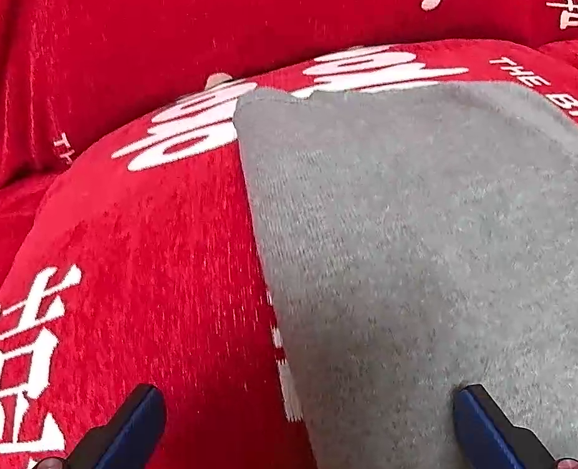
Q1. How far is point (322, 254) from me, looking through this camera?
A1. 5.9 inches.

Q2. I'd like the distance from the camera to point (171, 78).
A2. 18.7 inches.

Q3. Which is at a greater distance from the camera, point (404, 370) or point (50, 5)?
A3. Point (50, 5).

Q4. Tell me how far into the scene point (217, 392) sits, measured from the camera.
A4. 6.7 inches.

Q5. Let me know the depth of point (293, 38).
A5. 18.3 inches.

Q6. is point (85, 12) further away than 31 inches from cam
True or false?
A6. False.

